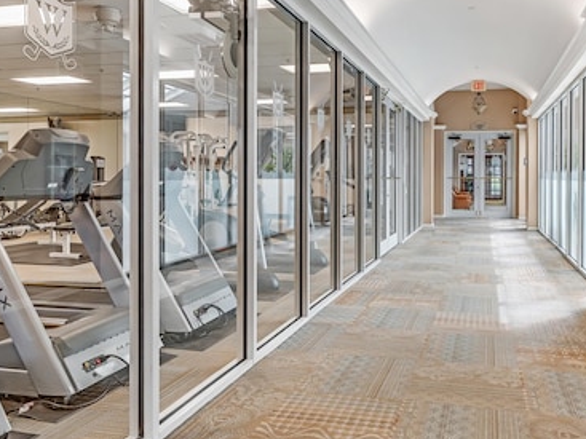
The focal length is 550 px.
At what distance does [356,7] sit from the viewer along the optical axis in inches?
228

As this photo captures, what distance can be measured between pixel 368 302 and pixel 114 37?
3.69 metres

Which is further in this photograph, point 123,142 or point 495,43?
point 495,43

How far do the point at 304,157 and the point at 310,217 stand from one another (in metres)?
0.65

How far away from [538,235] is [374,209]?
5.29m

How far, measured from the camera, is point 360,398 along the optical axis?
128 inches

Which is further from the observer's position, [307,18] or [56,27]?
[307,18]

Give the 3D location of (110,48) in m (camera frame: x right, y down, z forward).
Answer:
(-0.89, -0.86, 2.87)

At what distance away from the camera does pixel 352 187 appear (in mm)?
6727

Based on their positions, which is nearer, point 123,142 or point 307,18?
point 123,142

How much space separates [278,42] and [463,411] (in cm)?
327

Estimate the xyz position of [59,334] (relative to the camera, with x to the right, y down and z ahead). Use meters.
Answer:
(-1.31, 0.65, 3.49)

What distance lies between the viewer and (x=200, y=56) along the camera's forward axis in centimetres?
384

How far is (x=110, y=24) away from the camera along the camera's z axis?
2.81 meters

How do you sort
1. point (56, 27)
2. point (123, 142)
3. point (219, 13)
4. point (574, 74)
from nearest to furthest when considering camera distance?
point (56, 27) < point (123, 142) < point (219, 13) < point (574, 74)

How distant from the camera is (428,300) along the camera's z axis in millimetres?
5605

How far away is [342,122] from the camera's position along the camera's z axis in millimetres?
6178

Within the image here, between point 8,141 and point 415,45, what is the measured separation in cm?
658

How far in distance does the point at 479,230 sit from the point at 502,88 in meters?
4.99

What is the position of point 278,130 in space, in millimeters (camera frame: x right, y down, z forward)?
(-110, -763, 4725)

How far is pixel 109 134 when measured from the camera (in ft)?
10.3

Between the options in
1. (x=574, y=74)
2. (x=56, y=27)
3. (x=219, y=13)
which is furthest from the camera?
(x=574, y=74)

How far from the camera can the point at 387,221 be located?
9.21 meters
